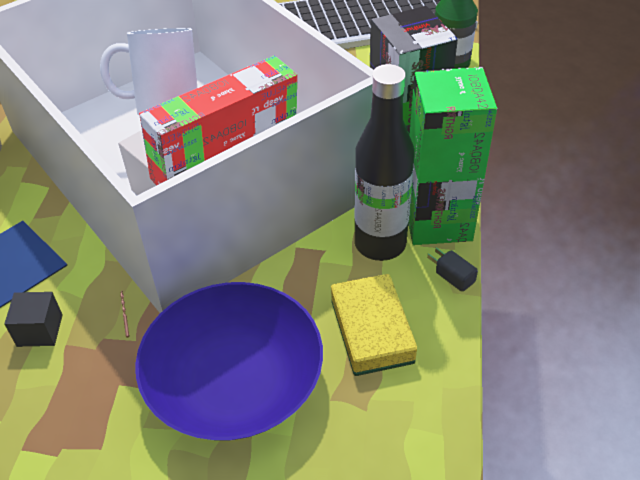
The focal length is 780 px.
Q: With the box at x=449, y=153 as zero, what's the depth of point x=556, y=343? In centimeters, please. Number only.
A: 83.0
Q: Tell me the distance from the camera to the cube at x=33, y=319. In centimeters, please. Number only.
A: 78.0
Q: Distance from the bowl at x=229, y=361 to the box at x=449, y=153? In centimeters, please. Number only.
A: 30.5
